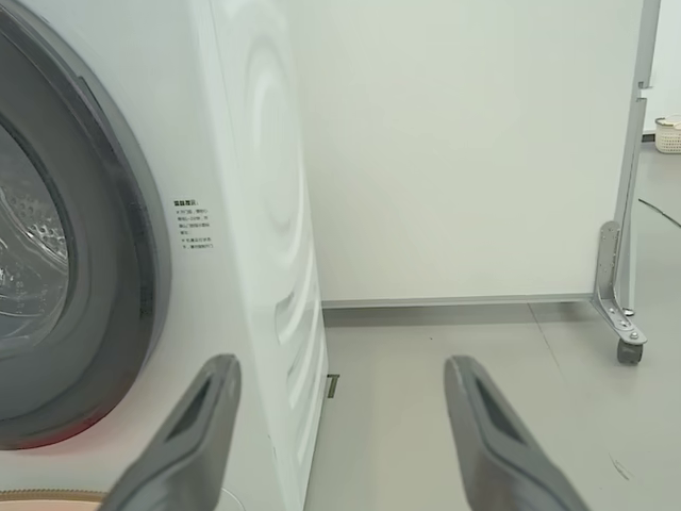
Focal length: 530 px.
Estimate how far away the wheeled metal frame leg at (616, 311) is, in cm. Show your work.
True size ≈ 24.9 cm
Opposite edges: (600, 238), (629, 364)
Apparent size = √((629 − 600)² + (364 − 238)²) = 129 px
Depth = focal length × true size ÷ apparent size = 530 × 24.9 ÷ 129 = 102.3 cm
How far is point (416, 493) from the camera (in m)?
0.732
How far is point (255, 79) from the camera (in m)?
0.531
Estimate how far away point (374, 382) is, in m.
0.992
